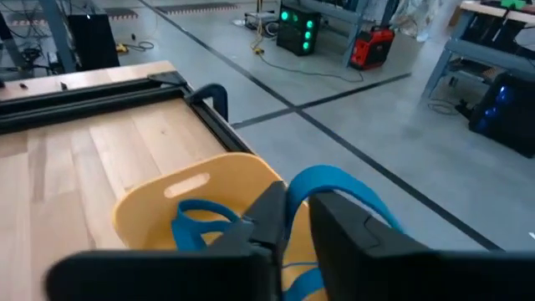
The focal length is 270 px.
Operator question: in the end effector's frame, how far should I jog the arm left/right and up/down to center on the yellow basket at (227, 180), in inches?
Shift 2.1 inches to the left and 3.0 inches down.
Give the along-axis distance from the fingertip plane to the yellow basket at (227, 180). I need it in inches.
6.4 inches more.
